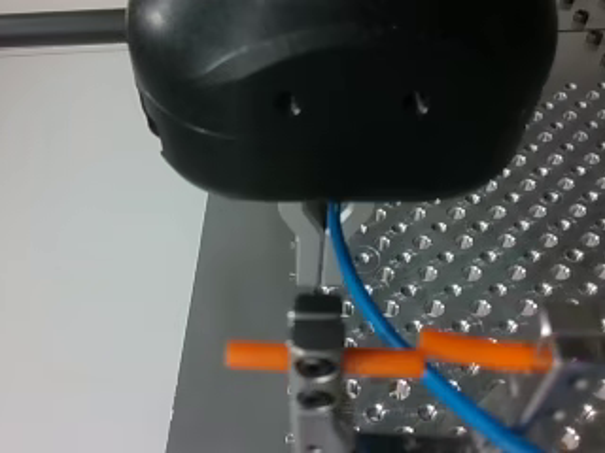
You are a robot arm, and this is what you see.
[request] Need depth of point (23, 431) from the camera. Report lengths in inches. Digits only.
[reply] 9.2
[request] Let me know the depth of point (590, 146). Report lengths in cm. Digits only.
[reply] 33.5
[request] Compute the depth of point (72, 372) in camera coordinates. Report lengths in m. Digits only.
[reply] 0.253
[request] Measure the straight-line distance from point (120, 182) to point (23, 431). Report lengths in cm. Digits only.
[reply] 15.9
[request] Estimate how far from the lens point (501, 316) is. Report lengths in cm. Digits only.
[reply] 25.8
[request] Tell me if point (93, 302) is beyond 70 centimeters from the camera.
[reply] Nope.
